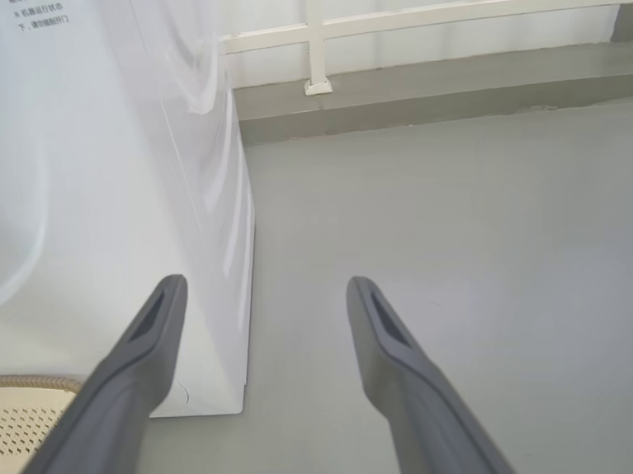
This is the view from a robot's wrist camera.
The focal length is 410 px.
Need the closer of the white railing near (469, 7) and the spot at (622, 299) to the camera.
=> the spot at (622, 299)
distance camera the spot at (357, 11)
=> 87.4 centimetres
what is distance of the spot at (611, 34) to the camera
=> 101.2 centimetres
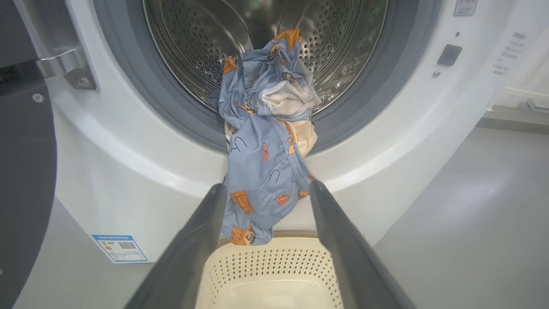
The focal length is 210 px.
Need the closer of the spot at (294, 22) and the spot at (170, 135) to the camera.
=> the spot at (170, 135)
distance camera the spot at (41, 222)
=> 17.5 centimetres
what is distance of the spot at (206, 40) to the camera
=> 47.3 centimetres
